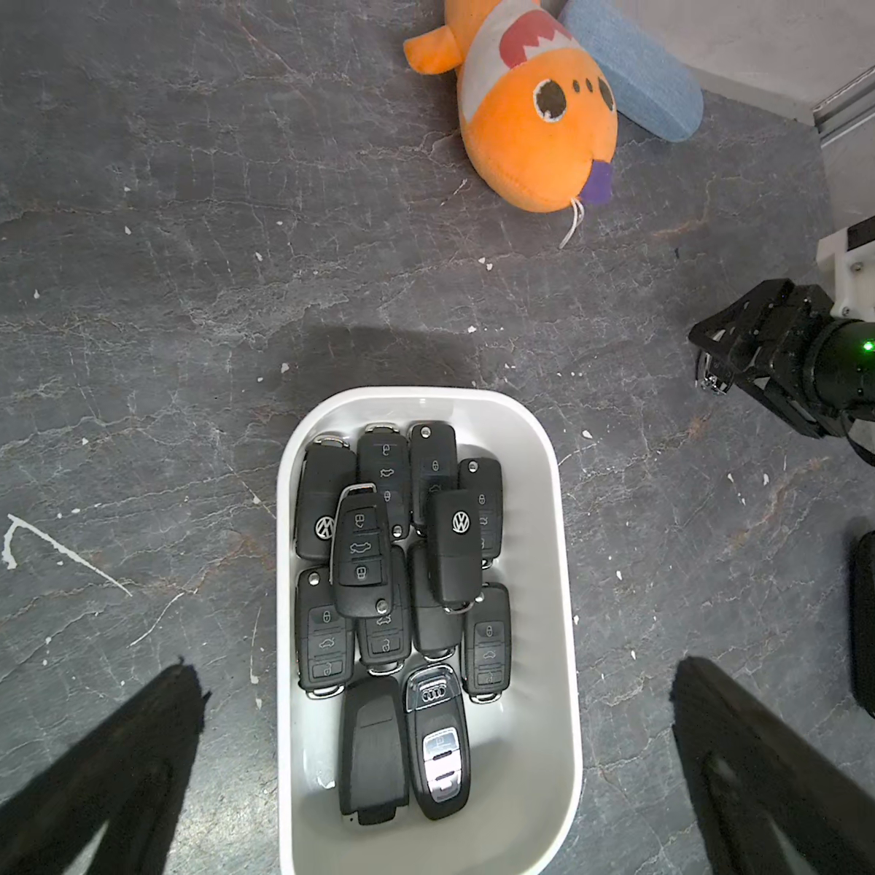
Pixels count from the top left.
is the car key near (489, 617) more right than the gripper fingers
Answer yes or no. Yes
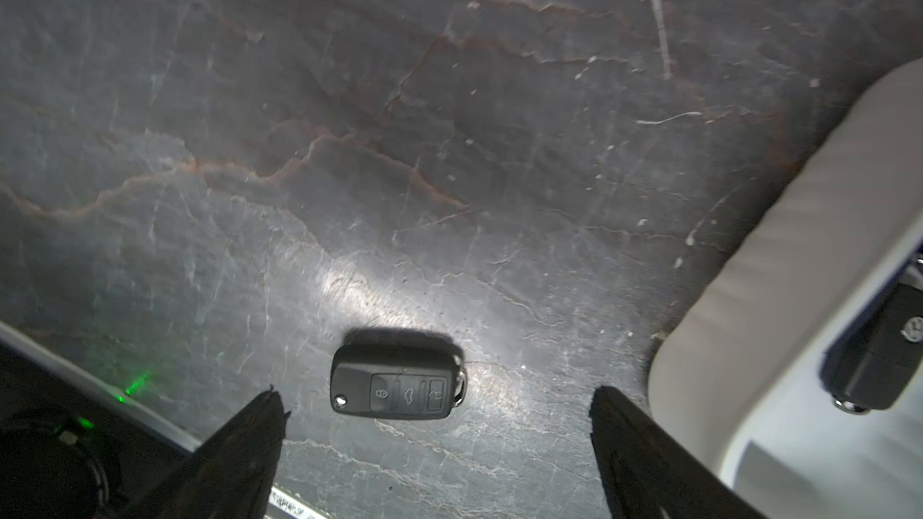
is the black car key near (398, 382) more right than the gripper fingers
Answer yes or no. No
